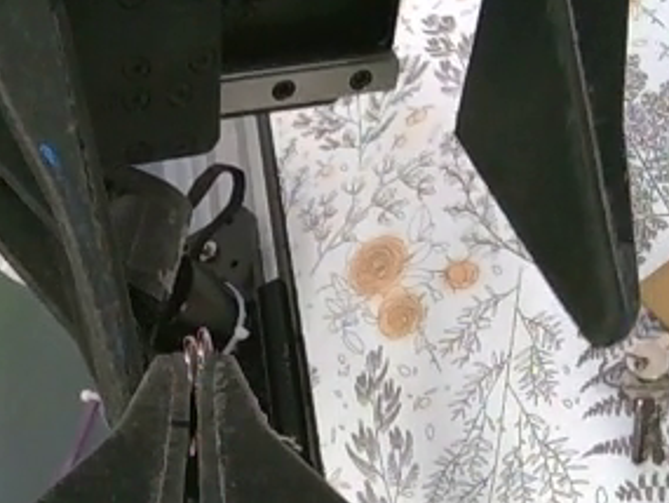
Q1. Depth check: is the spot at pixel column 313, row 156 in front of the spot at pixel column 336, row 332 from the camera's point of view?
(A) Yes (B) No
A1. B

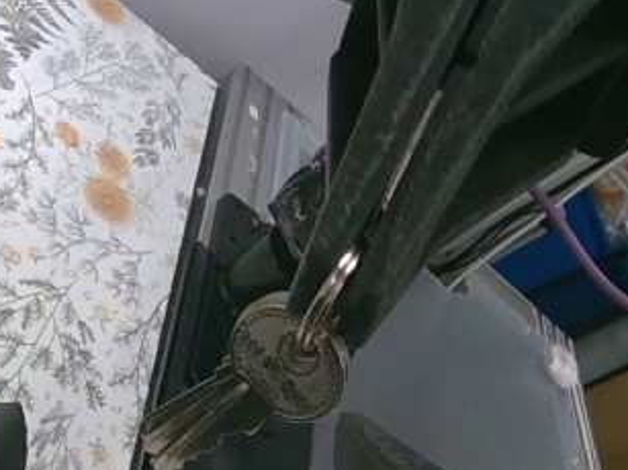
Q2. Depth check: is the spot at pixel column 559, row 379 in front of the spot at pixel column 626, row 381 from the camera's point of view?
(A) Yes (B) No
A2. A

